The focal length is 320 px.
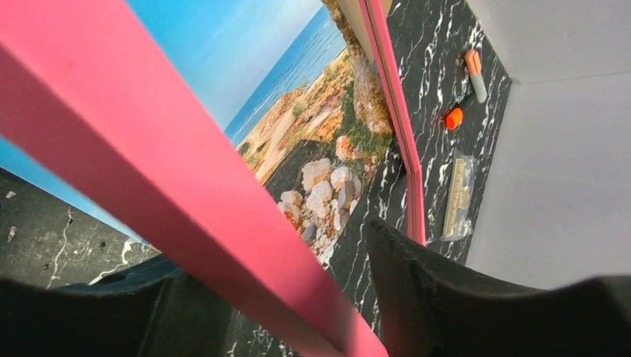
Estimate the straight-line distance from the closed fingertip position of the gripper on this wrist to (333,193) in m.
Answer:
0.24

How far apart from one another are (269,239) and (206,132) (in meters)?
0.03

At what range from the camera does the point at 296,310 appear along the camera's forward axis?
0.299 feet

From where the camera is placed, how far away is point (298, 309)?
0.302 feet

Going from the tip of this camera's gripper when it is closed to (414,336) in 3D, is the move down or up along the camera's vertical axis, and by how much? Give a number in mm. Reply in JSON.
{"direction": "down", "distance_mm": 23}

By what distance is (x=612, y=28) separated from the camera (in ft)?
1.83

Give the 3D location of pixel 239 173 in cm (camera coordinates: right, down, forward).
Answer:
(-1.6, -0.2, 7.5)

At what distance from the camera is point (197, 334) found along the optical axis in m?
0.09

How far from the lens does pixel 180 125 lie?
0.202 ft

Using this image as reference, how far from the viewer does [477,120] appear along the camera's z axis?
0.66 meters

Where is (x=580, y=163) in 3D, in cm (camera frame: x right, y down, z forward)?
(58.2, -4.0, 68.4)

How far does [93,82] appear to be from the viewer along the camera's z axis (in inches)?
1.92

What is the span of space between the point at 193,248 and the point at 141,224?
12 mm

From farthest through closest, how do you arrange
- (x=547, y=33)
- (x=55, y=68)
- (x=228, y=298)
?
1. (x=547, y=33)
2. (x=228, y=298)
3. (x=55, y=68)

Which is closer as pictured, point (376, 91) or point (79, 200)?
point (79, 200)

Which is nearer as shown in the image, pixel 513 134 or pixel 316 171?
pixel 316 171

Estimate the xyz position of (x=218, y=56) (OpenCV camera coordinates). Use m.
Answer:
(-0.075, -0.103, 0.263)

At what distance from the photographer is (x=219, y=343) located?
113mm

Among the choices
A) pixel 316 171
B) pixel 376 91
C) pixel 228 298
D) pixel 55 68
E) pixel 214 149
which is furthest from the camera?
pixel 376 91

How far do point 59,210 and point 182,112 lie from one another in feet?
0.68

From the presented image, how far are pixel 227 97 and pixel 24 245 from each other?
6.83 inches

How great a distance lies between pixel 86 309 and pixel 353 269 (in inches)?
16.70

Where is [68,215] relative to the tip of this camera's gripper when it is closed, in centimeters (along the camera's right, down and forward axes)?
(-16.1, 0.5, 6.6)

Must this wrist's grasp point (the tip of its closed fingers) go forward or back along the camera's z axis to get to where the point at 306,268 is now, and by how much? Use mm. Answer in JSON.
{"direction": "back", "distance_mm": 53}

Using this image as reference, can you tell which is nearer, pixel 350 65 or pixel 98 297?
pixel 98 297

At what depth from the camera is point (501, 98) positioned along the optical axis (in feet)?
2.41

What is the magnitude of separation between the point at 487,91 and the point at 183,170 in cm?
74.9
